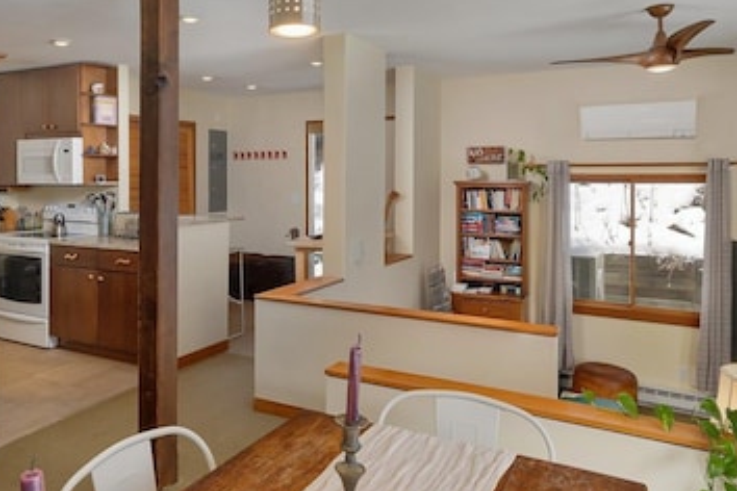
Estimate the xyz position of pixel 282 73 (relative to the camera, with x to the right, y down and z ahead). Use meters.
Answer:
(-0.83, -1.60, 5.69)

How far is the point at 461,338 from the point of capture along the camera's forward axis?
3.39 meters

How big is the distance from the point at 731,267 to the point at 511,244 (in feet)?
5.64

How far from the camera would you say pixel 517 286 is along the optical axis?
6154 mm

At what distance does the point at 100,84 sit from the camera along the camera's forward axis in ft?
16.2

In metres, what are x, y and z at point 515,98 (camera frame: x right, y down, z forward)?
(1.35, -1.41, 6.16)

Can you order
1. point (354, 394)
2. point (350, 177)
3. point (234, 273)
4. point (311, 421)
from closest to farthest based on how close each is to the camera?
point (354, 394) → point (311, 421) → point (350, 177) → point (234, 273)

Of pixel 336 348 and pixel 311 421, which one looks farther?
pixel 336 348

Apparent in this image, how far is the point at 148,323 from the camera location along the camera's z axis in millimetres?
2625

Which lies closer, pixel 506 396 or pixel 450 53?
pixel 506 396

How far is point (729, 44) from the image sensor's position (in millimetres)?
5037

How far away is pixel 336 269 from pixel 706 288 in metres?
3.24

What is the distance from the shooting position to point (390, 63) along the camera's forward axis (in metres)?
5.31

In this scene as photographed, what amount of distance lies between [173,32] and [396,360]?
2.09m

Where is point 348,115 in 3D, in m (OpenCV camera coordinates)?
(-0.16, -0.89, 4.21)

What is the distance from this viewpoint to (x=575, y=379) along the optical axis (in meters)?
5.51

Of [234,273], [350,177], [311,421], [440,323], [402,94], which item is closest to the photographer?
[311,421]

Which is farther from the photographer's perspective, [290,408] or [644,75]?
[644,75]

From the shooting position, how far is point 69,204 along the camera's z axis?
5.26m

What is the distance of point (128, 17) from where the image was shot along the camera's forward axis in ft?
11.6

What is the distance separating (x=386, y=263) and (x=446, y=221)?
1511 mm

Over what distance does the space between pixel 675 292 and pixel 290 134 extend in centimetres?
407

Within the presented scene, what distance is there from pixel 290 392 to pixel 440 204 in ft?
10.3
